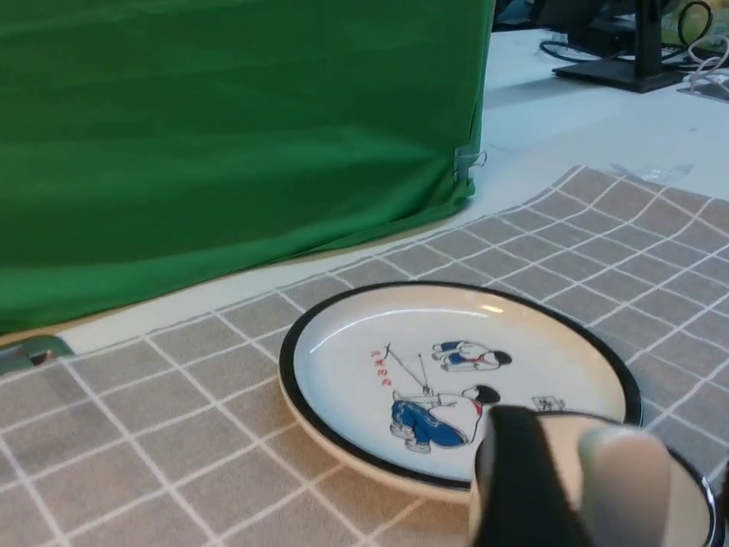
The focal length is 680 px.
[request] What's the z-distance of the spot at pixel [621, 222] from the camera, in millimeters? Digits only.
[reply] 614
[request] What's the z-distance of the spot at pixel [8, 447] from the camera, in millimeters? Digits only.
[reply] 317
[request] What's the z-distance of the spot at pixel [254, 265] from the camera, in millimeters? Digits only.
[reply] 492
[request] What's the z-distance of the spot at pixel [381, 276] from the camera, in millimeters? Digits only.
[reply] 494
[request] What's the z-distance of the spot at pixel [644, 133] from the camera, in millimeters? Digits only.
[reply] 899
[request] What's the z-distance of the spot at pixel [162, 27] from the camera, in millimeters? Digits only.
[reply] 384
